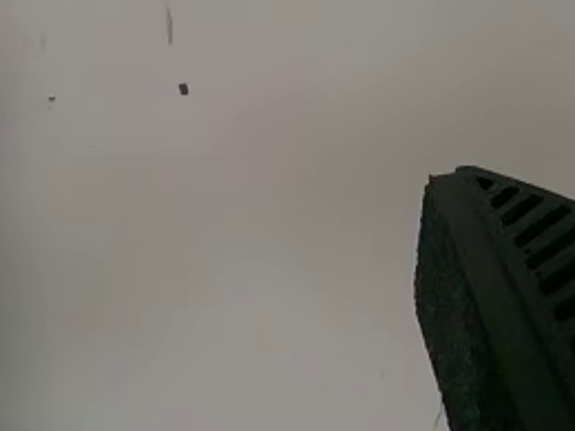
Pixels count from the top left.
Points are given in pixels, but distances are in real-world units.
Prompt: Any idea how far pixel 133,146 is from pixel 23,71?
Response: 6.6 cm

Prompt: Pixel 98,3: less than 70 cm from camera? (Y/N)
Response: Y

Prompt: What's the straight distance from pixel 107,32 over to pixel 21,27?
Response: 4.1 cm

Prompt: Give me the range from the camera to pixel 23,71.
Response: 37.7 cm

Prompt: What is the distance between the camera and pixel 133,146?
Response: 36.2 cm

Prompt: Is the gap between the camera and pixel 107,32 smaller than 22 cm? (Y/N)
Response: N

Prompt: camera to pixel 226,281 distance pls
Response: 33.8 cm

